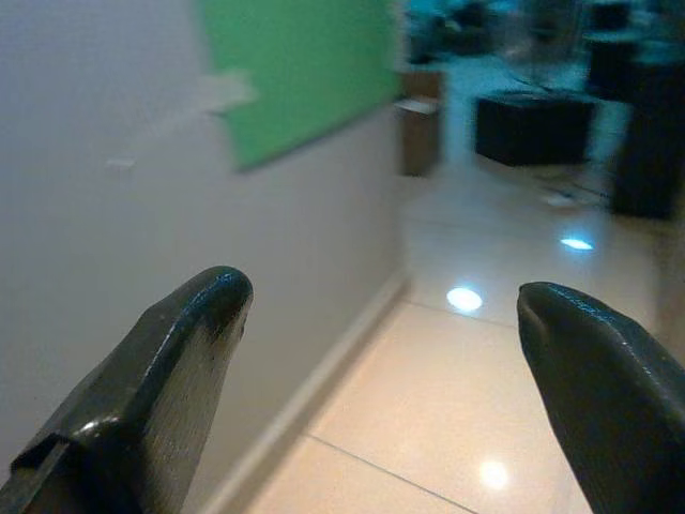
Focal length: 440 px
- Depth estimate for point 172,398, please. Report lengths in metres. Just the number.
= 0.066
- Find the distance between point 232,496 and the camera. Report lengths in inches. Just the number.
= 30.8
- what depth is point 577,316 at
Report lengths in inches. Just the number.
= 3.2
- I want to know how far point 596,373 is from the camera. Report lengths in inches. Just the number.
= 2.9
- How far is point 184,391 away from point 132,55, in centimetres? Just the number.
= 54.8
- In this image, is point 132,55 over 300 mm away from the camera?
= Yep
